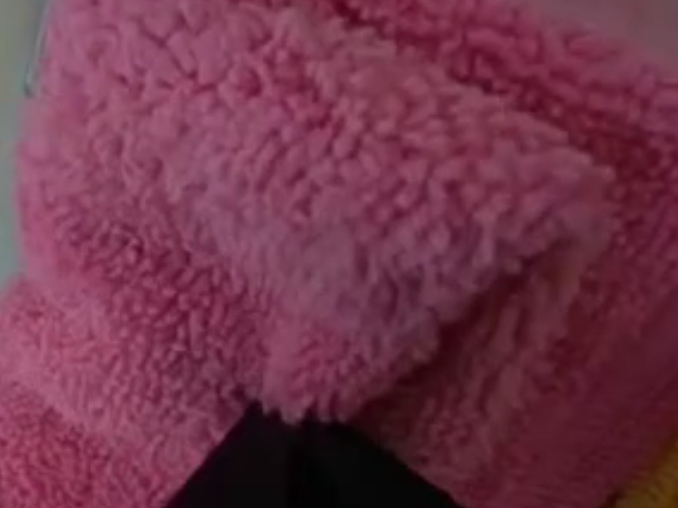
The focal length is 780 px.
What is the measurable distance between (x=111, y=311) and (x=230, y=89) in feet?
0.117

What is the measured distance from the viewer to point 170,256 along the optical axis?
103mm

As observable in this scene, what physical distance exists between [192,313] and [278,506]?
38 millimetres

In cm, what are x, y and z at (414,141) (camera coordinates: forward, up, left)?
(9.1, 1.3, -0.8)

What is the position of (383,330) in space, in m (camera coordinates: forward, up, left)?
(0.094, -0.009, -0.005)

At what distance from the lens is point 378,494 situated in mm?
75

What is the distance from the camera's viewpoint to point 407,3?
10.0cm

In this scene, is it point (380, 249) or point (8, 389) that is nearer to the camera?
point (380, 249)

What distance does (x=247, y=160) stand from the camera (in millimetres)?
95

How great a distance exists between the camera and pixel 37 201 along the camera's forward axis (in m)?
0.108

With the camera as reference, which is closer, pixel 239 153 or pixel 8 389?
pixel 239 153

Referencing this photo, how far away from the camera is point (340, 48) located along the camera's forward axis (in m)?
0.097

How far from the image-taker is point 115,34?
0.101 m

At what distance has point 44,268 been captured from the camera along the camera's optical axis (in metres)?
0.110

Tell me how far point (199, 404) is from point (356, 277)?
31 millimetres

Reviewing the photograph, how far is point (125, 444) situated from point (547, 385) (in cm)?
6.0

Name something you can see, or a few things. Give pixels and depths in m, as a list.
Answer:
- pink towel (390,184): 0.091 m
